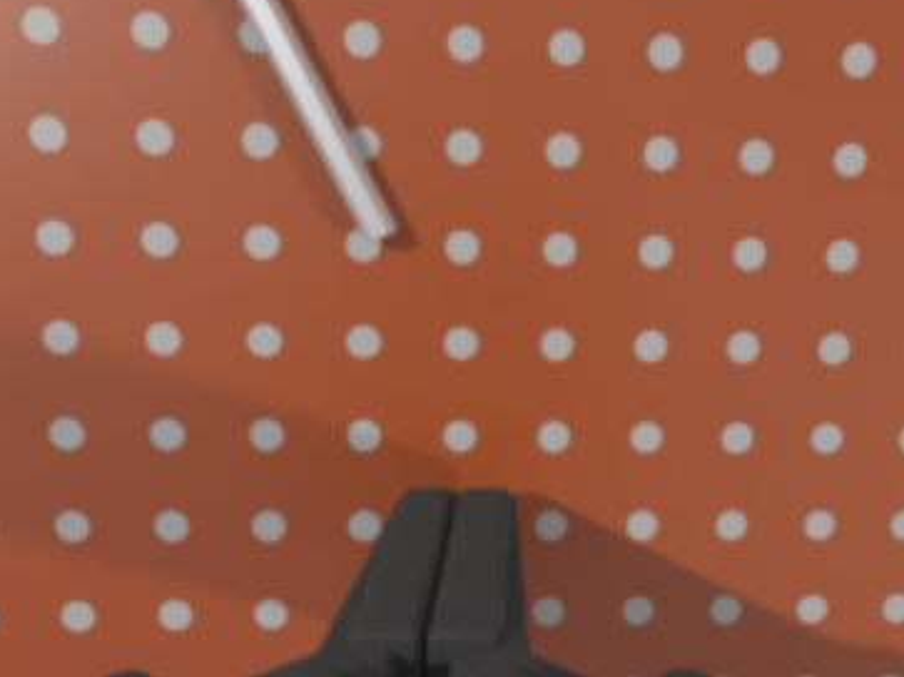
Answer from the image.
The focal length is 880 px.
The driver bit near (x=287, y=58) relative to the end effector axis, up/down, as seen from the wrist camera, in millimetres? 69 millimeters up.
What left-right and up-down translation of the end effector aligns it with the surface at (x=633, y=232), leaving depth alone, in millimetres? 24 millimeters to the right and 47 millimeters up.
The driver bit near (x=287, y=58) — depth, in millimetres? Approx. 109 millimeters.
